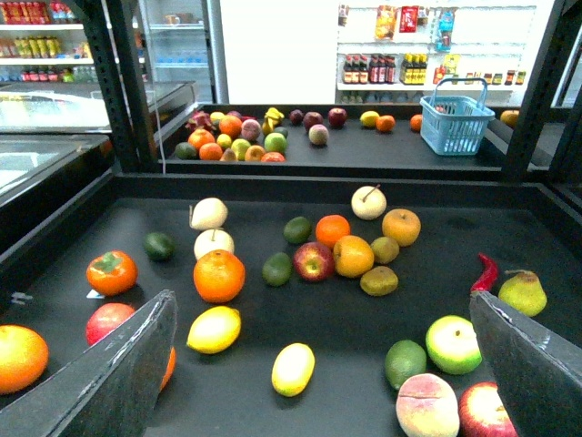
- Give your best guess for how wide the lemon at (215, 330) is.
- 75 millimetres
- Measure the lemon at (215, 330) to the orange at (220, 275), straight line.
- 113 millimetres
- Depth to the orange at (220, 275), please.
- 660 millimetres
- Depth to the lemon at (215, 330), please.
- 576 millimetres
